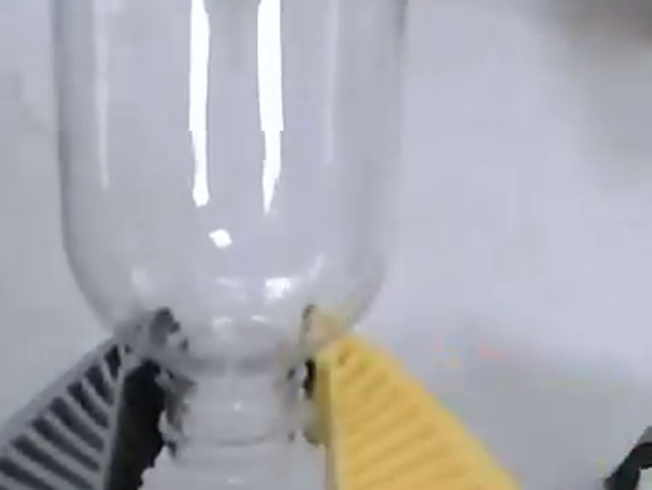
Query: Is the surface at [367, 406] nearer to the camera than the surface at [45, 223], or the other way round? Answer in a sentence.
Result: Comparing the surface at [45, 223] with the surface at [367, 406], the nearer to the camera is the surface at [367, 406].
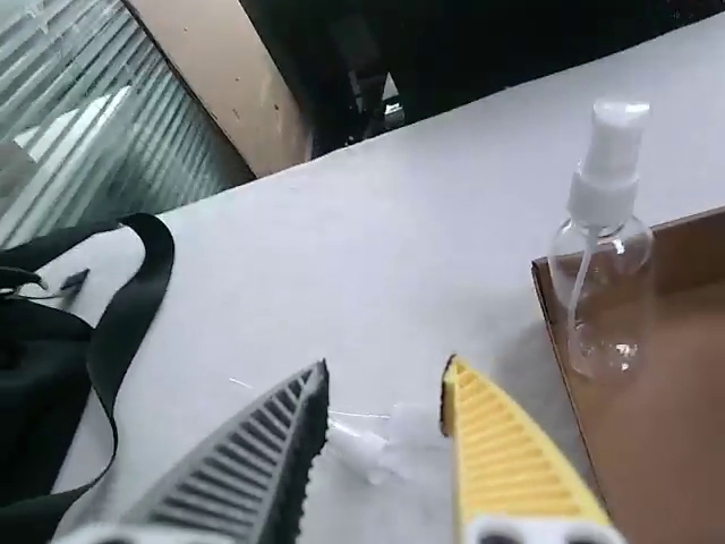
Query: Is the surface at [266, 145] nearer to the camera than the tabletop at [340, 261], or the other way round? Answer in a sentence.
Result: Comparing the tabletop at [340, 261] with the surface at [266, 145], the nearer to the camera is the tabletop at [340, 261].
